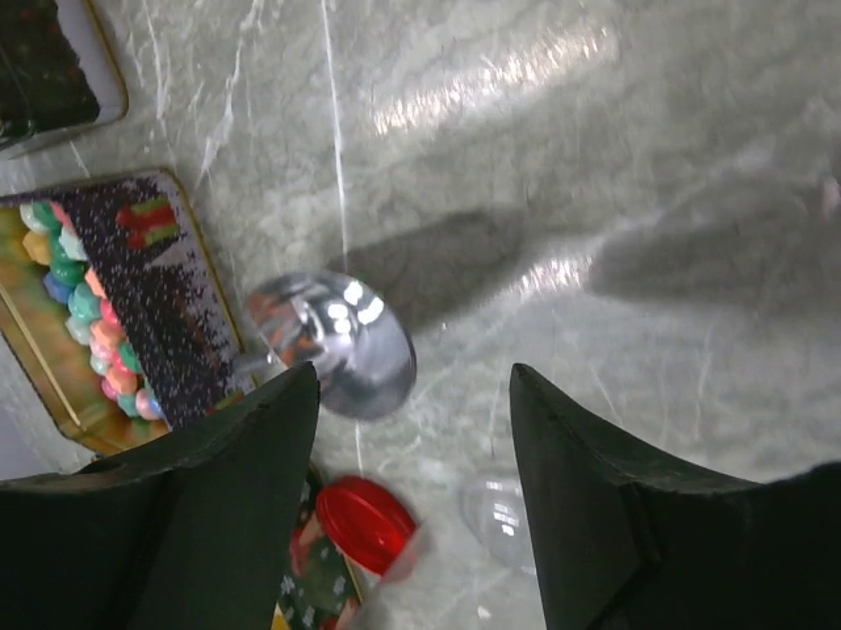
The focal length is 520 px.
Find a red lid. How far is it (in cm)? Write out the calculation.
Location: (363, 519)
Edges: (330, 486), (399, 554)
Size in pixels = sqrt((399 - 330)^2 + (554 - 486)^2) = 97 px
Physical size: about 5.4 cm
Distance = focal length * physical size / size in pixels = 520 * 5.4 / 97 = 28.9 cm
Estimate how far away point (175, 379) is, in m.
0.259
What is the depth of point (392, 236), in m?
0.202
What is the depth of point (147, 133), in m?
0.252
